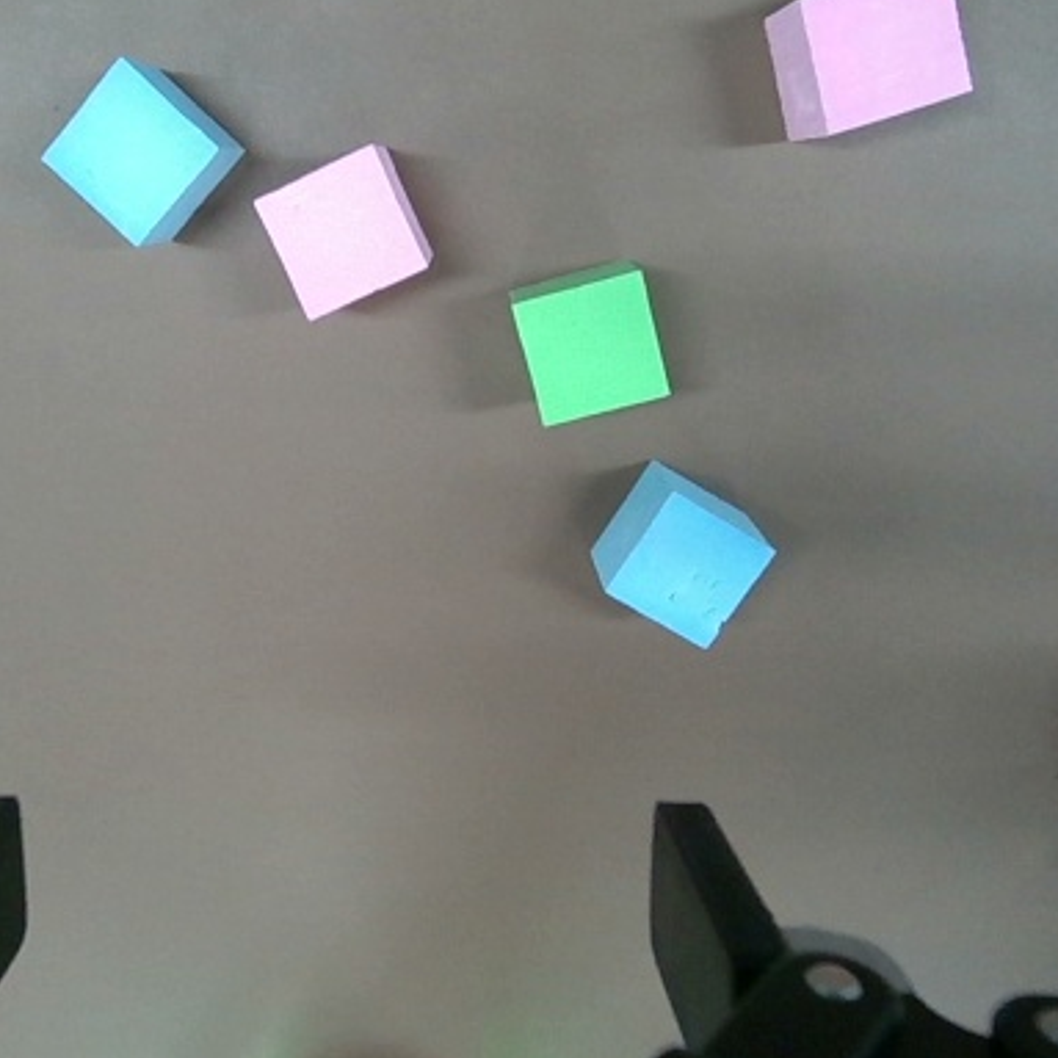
<question>How far from the camera would you say the green block seen at (589, 335) is, in mm? Roughly is fine. Reply in plain English.</question>
<answer>In this image, the depth of the green block seen at (589, 335) is roughly 491 mm.</answer>
<question>I want to know how far the pink block seen at (871, 48) is from the camera. (in mm) Roughly is fine. Reply in plain English.</question>
<answer>The z-distance from the camera to the pink block seen at (871, 48) is 454 mm.</answer>
<question>What width must the gripper clear to close on the green block seen at (589, 335), in mm? Roughly is fine. Reply in plain English.</question>
<answer>The real-world width of the green block seen at (589, 335) is close to 60 mm.</answer>
<question>Please compute the straight-line distance between the green block seen at (589, 335) and the pink block seen at (871, 48). (in mm) Roughly is fine. Reply in plain English.</question>
<answer>The green block seen at (589, 335) and the pink block seen at (871, 48) are 169 mm apart.</answer>
